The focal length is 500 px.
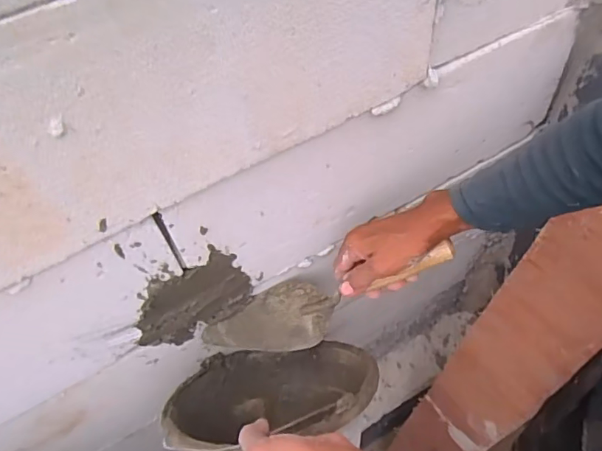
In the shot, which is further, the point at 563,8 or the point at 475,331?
the point at 475,331

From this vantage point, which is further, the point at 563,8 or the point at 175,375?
the point at 175,375

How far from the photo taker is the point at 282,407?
707mm

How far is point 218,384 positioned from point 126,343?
17.8 cm

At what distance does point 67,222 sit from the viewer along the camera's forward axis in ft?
1.310

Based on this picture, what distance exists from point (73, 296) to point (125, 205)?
0.374 ft

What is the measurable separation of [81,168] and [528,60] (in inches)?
19.69

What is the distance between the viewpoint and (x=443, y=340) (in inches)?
45.66

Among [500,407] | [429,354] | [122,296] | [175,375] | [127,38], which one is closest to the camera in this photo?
[127,38]

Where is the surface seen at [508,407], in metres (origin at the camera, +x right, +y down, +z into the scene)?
(0.337, 0.296, 0.813)

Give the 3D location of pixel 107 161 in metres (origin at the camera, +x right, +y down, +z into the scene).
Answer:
(-0.145, -0.048, 0.381)

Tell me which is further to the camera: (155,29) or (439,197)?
(439,197)

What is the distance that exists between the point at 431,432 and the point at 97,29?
95.0 cm

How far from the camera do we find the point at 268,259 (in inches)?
23.50

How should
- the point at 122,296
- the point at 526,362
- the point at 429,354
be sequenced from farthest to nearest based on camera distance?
1. the point at 429,354
2. the point at 526,362
3. the point at 122,296

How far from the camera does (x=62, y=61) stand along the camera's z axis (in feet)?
1.024

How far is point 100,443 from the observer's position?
2.321 ft

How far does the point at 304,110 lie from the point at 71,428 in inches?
19.35

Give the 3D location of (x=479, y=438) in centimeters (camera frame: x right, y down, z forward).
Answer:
(31.9, 38.0, 89.3)

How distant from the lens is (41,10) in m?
0.287

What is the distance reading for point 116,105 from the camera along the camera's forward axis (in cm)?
35.3

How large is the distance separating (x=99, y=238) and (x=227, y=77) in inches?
6.87

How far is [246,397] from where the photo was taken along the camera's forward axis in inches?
27.59
